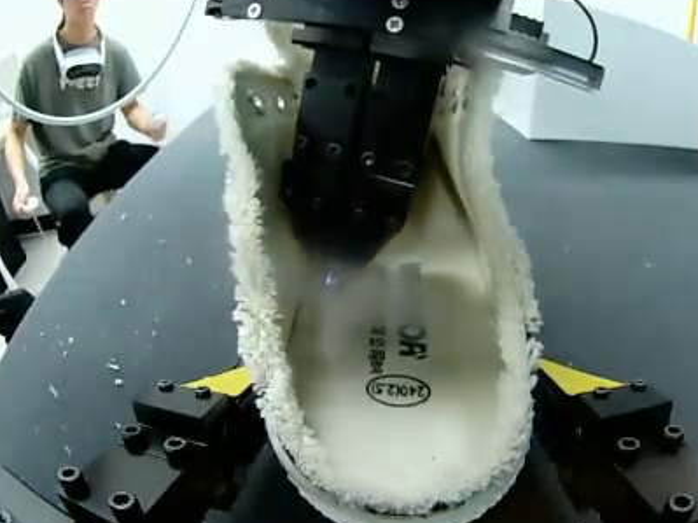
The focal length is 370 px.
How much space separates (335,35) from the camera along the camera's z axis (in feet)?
0.32

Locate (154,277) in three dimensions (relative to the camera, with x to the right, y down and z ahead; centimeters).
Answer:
(-10.8, 1.0, 18.4)

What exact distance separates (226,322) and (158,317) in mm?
39

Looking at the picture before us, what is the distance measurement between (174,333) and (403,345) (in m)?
0.11

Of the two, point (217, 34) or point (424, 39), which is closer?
point (424, 39)

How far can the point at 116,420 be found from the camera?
0.12 m

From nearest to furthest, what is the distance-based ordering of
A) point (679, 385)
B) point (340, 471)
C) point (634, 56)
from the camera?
1. point (340, 471)
2. point (679, 385)
3. point (634, 56)

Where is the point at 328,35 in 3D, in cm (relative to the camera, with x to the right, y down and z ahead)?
(-0.9, -6.8, 9.7)

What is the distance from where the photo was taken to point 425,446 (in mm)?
76

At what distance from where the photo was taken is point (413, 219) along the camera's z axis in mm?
129

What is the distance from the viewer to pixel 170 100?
1422 mm

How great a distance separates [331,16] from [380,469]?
120 mm

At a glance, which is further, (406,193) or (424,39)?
(406,193)

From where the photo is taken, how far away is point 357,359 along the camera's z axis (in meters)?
0.10

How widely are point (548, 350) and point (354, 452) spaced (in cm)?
9.4

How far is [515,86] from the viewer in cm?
31.5

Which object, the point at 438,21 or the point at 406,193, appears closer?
the point at 438,21

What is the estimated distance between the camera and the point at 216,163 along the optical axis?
0.30 meters

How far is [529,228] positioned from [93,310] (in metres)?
0.25

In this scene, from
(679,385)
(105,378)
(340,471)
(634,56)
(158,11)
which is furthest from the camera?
(158,11)

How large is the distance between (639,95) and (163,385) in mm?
445

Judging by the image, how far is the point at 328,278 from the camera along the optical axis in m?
0.13

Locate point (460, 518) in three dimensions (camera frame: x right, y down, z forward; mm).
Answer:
(22, 58, 65)
